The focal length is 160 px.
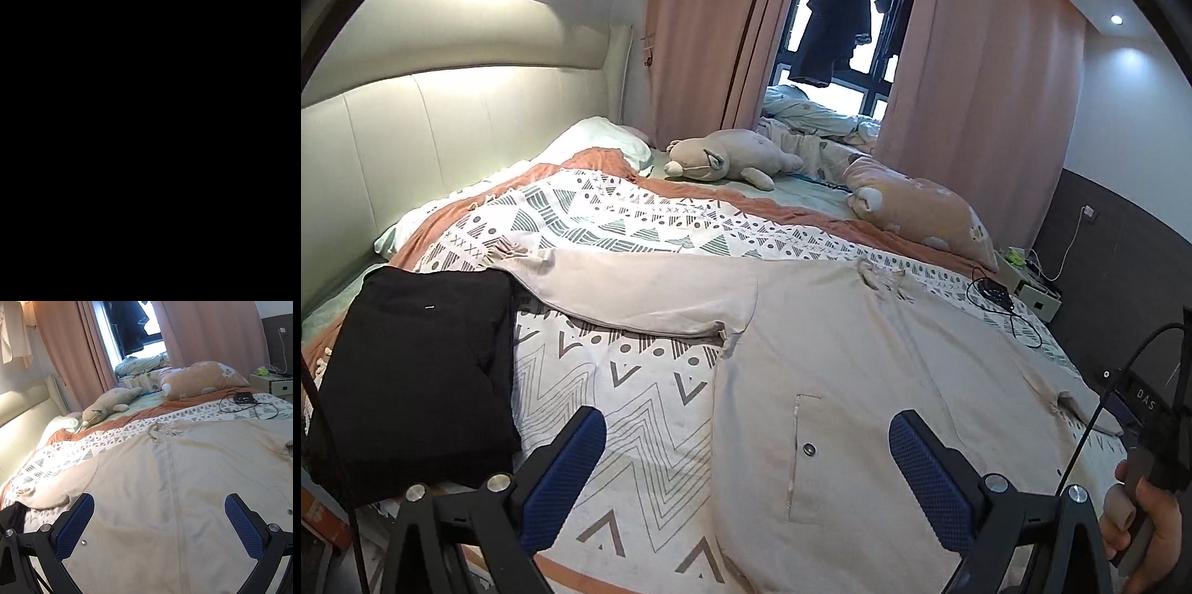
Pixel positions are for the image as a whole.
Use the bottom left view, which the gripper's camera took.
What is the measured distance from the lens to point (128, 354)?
1.694m

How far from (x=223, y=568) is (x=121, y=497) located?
0.363 metres

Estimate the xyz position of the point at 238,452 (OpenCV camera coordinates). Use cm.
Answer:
(31.4, 1.9, 48.6)

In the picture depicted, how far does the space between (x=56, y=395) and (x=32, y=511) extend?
1.380 m

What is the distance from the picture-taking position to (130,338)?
1562mm

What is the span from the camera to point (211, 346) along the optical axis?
127.0cm

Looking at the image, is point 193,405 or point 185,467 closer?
point 185,467

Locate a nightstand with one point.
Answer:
(272, 385)

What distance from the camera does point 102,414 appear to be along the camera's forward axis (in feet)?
4.047

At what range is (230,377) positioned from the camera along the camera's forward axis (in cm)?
97.2

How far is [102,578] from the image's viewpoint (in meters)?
0.255

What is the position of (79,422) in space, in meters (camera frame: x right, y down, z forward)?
(-0.607, -0.224, 1.341)

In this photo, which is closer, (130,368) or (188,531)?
(188,531)

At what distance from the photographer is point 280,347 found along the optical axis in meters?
1.015

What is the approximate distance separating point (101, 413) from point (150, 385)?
675 millimetres

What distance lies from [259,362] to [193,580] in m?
1.969

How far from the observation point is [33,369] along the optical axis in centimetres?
119.6

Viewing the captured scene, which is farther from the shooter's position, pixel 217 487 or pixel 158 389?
pixel 158 389
